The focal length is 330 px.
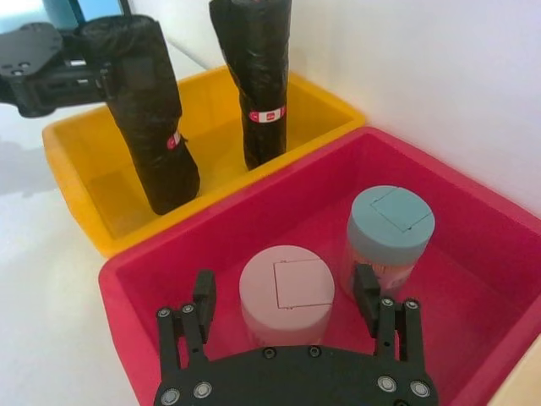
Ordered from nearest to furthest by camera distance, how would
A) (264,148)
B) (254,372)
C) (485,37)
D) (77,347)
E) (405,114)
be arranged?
(254,372)
(485,37)
(77,347)
(405,114)
(264,148)

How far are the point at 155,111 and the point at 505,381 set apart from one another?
248 mm

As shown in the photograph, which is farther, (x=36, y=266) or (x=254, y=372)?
(x=36, y=266)

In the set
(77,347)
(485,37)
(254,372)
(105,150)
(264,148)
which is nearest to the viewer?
(254,372)

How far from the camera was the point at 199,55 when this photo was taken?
21.26 inches

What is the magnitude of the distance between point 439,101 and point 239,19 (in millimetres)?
158

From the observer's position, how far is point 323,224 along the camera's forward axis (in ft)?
0.976

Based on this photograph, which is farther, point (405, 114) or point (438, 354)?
point (405, 114)

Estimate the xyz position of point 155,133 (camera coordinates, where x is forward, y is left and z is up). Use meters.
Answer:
(0.248, 0.085, 0.052)

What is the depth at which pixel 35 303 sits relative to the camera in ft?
0.878

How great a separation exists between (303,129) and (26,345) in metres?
0.308

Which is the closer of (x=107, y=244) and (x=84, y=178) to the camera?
(x=107, y=244)

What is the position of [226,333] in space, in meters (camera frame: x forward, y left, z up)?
(0.239, 0.030, -0.094)

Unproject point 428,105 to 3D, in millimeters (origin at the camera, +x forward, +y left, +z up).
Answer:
(256, -124, 76)

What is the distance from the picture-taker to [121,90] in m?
0.210

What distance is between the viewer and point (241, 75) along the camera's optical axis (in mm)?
262

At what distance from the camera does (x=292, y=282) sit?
17.2cm

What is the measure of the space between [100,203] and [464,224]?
325 mm

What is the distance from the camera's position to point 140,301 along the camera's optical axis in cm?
21.2

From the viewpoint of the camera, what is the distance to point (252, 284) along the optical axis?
0.568 ft

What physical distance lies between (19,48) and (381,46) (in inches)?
9.96

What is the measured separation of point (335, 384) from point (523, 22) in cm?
21.8

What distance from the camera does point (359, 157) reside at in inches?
11.55
